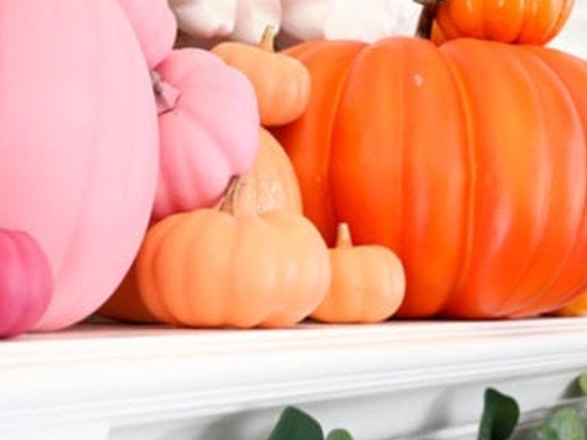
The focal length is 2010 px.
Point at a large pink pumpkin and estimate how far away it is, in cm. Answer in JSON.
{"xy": [36, 110], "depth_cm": 99.3}
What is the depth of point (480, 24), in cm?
139.6
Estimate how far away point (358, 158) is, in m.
1.293
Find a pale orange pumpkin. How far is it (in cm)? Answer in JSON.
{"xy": [270, 77], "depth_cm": 127.5}
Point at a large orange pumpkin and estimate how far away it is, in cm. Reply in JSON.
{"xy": [470, 169], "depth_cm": 128.2}
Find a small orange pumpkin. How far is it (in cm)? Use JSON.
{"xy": [231, 267], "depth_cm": 108.1}
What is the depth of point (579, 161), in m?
1.304
